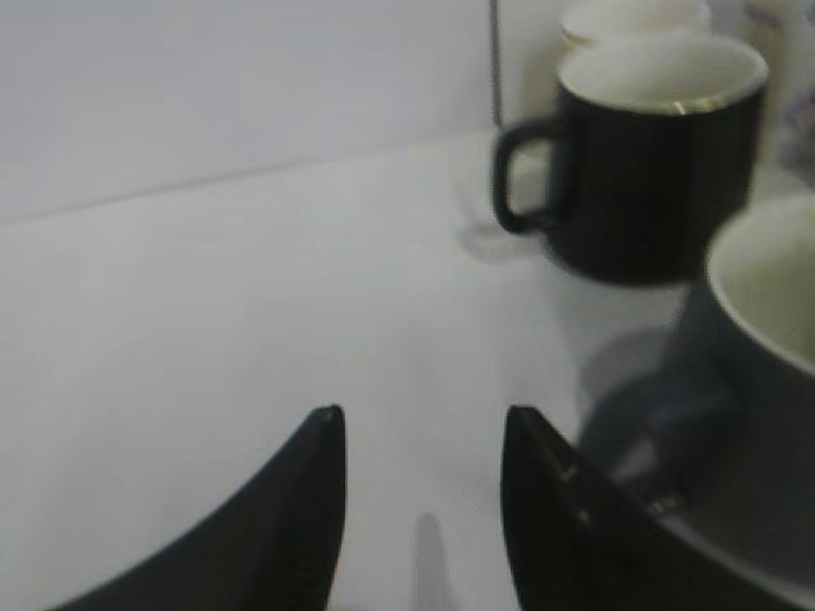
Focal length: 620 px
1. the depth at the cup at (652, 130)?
It's 24.0 cm away.
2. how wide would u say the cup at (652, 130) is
Looks like 10.3 cm.
